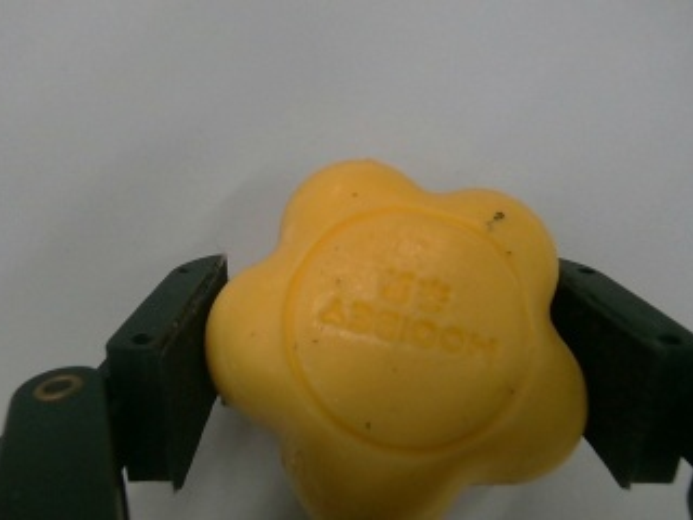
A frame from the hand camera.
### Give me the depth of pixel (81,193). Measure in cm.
12

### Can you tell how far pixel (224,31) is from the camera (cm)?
13

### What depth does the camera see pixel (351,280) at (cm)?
7

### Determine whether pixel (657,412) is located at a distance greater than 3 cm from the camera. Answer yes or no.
Yes.

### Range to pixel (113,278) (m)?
0.11

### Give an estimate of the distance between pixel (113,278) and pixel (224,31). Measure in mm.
72

